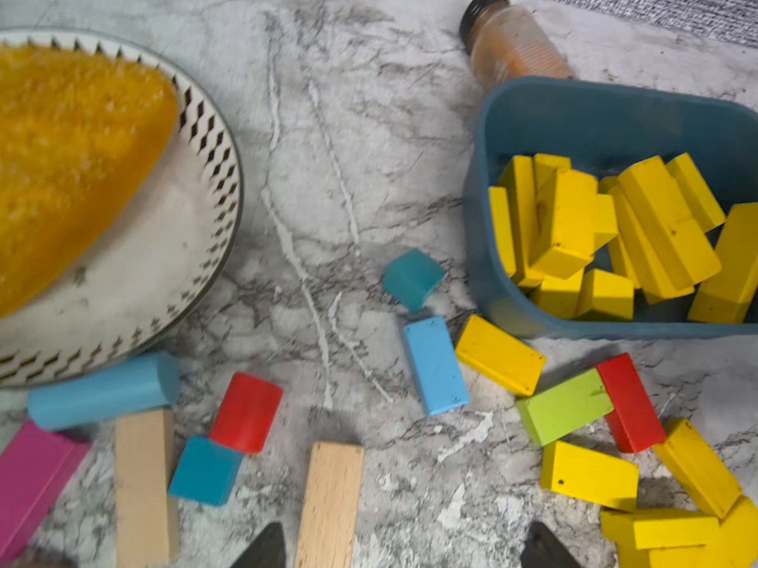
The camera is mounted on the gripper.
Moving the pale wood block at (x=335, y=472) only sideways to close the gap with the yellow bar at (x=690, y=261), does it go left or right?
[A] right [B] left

A

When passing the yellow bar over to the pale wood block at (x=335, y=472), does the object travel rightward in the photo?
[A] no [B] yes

A

